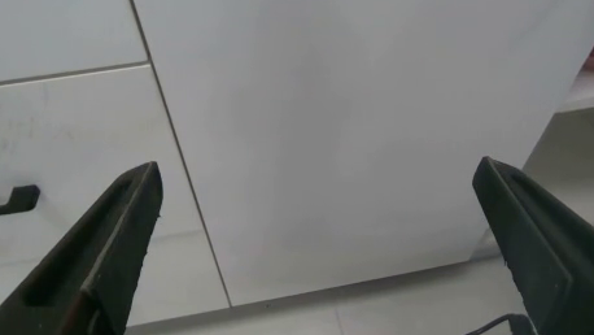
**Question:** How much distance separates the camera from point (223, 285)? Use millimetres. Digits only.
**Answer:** 570

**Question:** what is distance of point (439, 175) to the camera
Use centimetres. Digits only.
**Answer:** 49.1

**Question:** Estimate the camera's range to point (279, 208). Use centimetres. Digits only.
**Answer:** 46.7

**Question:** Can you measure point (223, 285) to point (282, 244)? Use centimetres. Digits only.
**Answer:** 11.4

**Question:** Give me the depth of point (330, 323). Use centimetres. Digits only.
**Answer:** 72.0

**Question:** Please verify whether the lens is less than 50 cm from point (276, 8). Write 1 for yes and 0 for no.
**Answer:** 1

